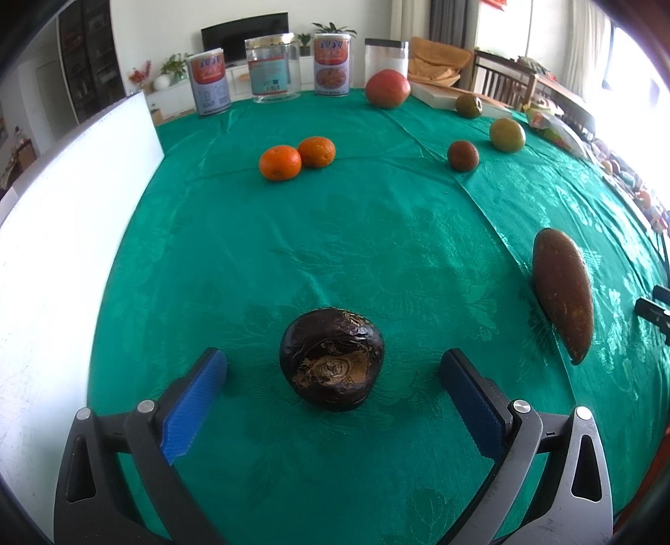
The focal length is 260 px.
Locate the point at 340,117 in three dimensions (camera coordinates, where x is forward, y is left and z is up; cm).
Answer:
(29.5, -1.2, 21.1)

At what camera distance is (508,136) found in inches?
9.24

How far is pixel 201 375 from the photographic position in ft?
0.281

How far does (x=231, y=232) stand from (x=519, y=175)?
308 millimetres

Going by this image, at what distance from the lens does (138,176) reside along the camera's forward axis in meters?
0.193

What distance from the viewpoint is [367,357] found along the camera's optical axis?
0.091 meters

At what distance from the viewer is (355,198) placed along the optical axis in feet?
0.603

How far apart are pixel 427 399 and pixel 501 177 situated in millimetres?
242

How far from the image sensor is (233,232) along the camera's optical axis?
16.5 centimetres

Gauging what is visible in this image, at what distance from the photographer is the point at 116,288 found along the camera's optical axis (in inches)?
5.42

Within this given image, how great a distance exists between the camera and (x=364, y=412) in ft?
0.326

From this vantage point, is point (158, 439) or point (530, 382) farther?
point (530, 382)

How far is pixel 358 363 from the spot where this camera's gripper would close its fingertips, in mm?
42

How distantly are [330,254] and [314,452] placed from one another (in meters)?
0.106

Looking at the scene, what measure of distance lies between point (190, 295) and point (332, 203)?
114 mm

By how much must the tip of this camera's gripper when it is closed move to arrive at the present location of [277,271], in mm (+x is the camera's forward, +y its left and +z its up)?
(14, 30, 38)

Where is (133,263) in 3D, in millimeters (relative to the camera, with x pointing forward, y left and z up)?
(151, 147, 10)

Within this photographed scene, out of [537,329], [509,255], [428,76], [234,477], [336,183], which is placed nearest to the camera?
[234,477]

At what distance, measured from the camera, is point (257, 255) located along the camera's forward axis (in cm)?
15.2

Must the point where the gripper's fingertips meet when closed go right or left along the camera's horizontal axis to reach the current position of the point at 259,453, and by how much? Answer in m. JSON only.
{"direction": "left", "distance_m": 0.030}

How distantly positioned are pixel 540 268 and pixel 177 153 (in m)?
0.381

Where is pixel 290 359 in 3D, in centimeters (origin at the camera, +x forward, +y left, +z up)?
(8.9, 1.5, -2.9)

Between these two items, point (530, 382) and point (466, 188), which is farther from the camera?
point (466, 188)

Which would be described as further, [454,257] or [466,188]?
[466,188]

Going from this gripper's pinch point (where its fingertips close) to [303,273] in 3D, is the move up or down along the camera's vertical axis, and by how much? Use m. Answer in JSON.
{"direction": "up", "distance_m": 0.037}

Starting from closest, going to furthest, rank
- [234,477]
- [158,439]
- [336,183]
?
1. [158,439]
2. [234,477]
3. [336,183]

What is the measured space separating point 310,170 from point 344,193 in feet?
0.148
